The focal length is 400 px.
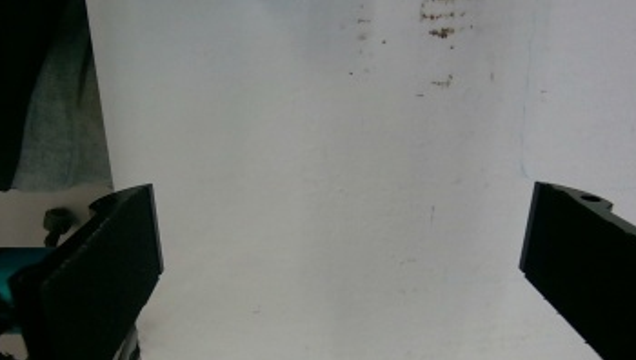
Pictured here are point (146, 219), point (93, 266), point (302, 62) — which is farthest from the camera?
point (302, 62)

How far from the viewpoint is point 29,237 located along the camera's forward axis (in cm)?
96.7

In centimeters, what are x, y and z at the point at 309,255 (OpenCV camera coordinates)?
(-0.7, 5.8, 30.7)

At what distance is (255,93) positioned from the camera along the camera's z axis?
0.895 feet

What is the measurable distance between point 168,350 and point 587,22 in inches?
15.68

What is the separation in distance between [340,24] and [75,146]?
10.85 inches

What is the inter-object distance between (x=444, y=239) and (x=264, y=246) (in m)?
0.14

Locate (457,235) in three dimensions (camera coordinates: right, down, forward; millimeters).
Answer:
(106, 42, 310)

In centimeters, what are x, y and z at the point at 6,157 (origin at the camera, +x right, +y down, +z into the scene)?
(-29.5, -2.1, 35.5)

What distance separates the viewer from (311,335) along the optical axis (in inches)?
12.84

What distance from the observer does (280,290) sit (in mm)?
313

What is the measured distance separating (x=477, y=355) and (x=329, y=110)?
0.793 ft

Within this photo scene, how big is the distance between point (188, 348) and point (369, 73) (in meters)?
0.26

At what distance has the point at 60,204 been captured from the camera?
948mm

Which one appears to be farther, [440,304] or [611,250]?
[440,304]

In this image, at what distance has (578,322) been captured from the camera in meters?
0.09

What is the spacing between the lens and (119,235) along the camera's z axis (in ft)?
0.26

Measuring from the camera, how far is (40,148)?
361 millimetres

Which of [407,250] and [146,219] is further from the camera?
[407,250]

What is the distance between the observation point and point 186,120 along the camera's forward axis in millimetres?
275

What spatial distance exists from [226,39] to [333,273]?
19.1 cm

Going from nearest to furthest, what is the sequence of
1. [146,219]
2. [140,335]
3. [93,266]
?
[93,266] → [146,219] → [140,335]
